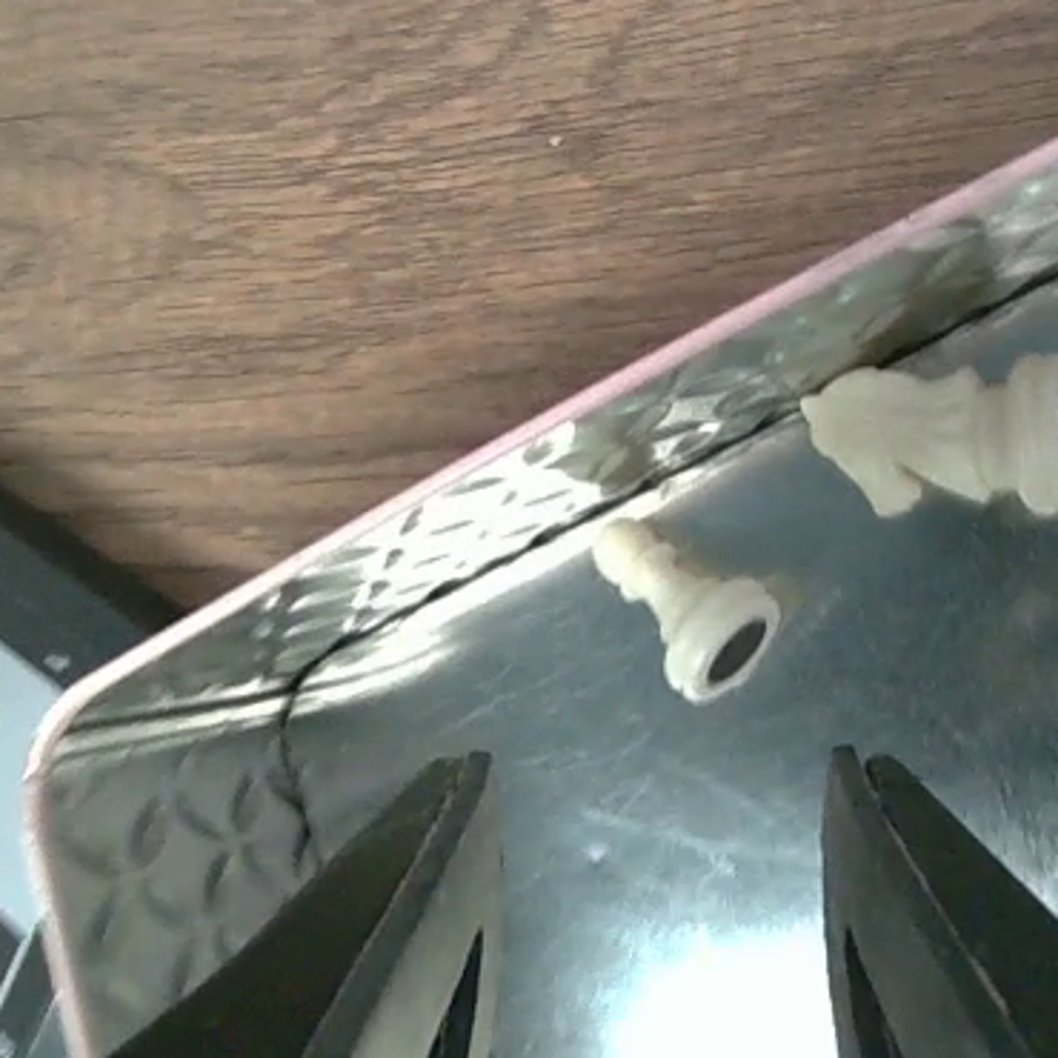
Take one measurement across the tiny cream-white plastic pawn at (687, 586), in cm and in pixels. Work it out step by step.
True size: about 2.3 cm
Opposite edges: (649, 526), (745, 678)
Apparent size = sqrt((745 - 649)^2 + (678 - 526)^2) = 180 px
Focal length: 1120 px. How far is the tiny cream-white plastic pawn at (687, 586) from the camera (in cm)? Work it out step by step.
Depth = focal length * true size / apparent size = 1120 * 2.3 / 180 = 14.3 cm
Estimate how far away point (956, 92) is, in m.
0.145
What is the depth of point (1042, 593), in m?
0.131
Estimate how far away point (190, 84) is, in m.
0.191
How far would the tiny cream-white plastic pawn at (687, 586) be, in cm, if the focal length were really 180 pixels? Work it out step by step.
Depth = focal length * true size / apparent size = 180 * 2.3 / 180 = 2.3 cm
